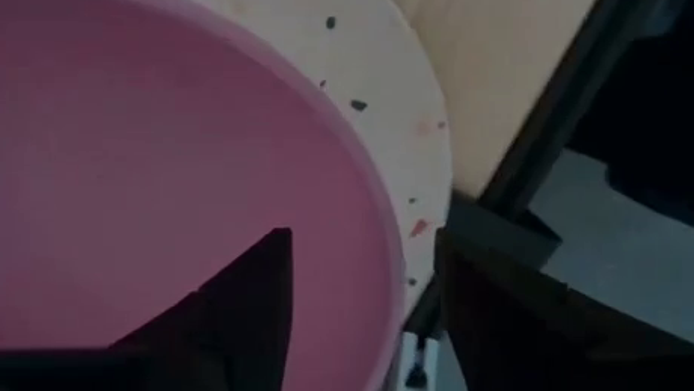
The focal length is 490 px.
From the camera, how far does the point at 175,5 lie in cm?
14.5

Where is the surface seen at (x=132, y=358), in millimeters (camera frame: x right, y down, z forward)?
(-16, 12, 37)

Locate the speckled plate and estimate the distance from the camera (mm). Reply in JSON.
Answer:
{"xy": [350, 32], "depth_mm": 167}

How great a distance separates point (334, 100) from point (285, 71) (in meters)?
0.02

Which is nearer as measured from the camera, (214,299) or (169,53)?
(214,299)

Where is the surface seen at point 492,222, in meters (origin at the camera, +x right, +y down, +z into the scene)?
(0.060, 0.011, 0.205)

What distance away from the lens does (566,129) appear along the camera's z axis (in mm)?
196

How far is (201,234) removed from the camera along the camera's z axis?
0.18 m

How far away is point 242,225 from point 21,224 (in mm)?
80

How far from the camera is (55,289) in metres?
0.18

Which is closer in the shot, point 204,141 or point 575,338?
point 575,338

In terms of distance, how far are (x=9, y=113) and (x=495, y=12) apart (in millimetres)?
169

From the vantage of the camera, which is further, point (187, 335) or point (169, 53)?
point (169, 53)

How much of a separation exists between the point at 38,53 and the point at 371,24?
10.8cm

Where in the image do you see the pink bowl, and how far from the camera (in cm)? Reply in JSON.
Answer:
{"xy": [64, 168], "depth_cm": 16.5}

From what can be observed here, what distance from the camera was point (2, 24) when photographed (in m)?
0.14

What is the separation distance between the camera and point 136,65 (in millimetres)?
151

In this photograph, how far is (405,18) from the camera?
168 millimetres

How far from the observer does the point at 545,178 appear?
20.9 centimetres
